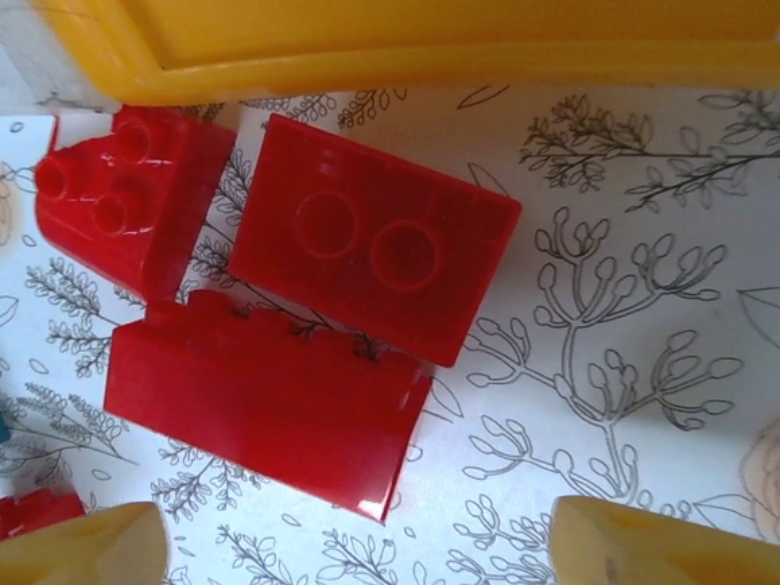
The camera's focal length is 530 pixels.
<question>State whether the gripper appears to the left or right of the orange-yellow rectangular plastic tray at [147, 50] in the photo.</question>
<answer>right</answer>
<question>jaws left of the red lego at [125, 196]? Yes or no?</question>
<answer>no</answer>
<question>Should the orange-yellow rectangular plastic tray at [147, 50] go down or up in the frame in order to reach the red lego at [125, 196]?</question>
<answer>down</answer>
